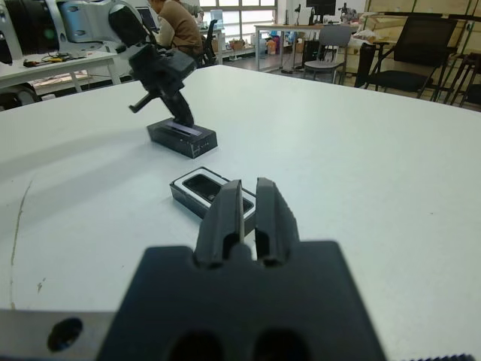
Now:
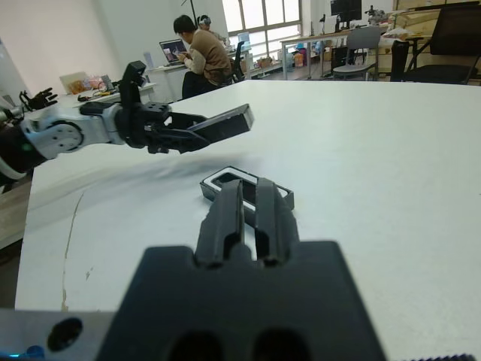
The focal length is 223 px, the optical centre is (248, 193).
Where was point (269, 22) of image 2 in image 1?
[244, 3]
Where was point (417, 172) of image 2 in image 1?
[376, 186]
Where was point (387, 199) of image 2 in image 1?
[349, 212]
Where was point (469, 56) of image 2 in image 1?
[427, 66]
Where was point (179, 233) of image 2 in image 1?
[145, 239]
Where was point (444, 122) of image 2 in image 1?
[401, 136]
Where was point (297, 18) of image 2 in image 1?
[272, 3]
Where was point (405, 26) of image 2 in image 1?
[374, 29]
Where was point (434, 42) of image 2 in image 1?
[398, 49]
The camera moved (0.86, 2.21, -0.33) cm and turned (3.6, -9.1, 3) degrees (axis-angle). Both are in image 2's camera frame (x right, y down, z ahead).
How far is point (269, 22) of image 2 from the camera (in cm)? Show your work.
Match in image 1: (244, 3)
Lens distortion: small
Corrected for the turn = (244, 3) rotated by (-3.6, 9.1, -3) degrees = (270, 24)
Parallax in y = 24 − 22 = 2 px, too small to triangulate
Depth by eye ≈ 414.1 cm
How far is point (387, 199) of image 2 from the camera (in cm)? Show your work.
Match in image 1: (349, 212)
Lens distortion: small
Corrected for the turn = (349, 212) rotated by (-3.6, 9.1, -3) degrees = (398, 222)
Parallax in y = 222 − 199 = 23 px
Pixels from centre = 222 − 193 = 29 px
Depth = (focal length × move down − pixels from centre × move ahead) ÷ parallax = (223 × 2.21 − 29 × (-0.33)) ÷ 23 = (492.83 − (-9.57)) ÷ 23 = 502.4 ÷ 23 = 21.8 cm
